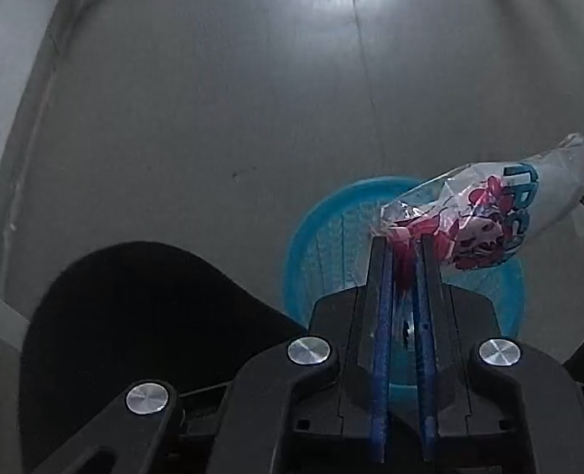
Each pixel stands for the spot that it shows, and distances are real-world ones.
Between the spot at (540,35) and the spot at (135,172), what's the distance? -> 1010 millimeters
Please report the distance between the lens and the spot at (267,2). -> 1159 millimeters
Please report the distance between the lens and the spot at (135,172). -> 923 millimeters
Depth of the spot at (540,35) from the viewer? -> 1112 millimeters
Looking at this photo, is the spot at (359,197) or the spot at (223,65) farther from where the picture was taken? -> the spot at (223,65)
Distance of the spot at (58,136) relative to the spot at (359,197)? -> 672 millimeters
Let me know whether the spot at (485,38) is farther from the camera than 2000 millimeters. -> no
